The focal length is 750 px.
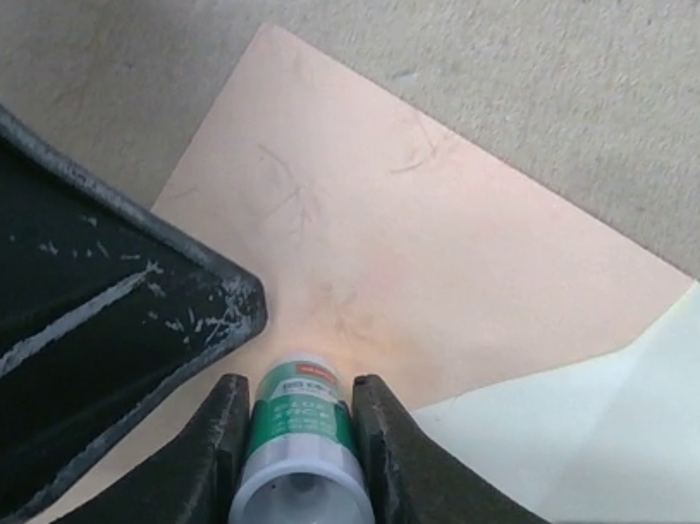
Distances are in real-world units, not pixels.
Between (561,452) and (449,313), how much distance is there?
0.04 metres

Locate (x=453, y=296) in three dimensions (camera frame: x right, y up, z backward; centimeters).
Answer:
(2.3, -0.8, -17.1)

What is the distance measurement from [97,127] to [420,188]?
75 millimetres

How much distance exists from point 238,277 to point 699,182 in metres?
0.10

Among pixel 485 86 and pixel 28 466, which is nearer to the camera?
pixel 28 466

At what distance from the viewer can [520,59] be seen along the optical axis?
0.562 feet

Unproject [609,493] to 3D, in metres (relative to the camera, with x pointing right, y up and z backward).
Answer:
(0.060, -0.054, -0.173)

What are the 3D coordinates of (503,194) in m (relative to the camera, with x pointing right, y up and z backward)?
(0.034, 0.015, -0.171)

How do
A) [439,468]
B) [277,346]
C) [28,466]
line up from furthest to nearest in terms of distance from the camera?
1. [277,346]
2. [28,466]
3. [439,468]

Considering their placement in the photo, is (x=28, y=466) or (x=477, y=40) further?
(x=477, y=40)

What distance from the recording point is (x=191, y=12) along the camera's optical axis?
0.558 feet

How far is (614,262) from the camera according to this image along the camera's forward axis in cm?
17.2

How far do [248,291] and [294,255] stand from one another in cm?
1.7

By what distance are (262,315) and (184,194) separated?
3.4cm

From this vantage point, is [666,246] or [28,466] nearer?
[28,466]

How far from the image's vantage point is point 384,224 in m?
0.17

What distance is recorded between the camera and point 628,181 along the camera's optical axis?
17.2 cm

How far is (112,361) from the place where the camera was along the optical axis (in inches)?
5.20

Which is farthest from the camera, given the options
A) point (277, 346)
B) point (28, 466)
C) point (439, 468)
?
point (277, 346)

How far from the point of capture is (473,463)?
0.563 feet

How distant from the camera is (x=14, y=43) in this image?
0.17 meters

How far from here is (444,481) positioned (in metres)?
0.09

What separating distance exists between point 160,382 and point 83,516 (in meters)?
0.06
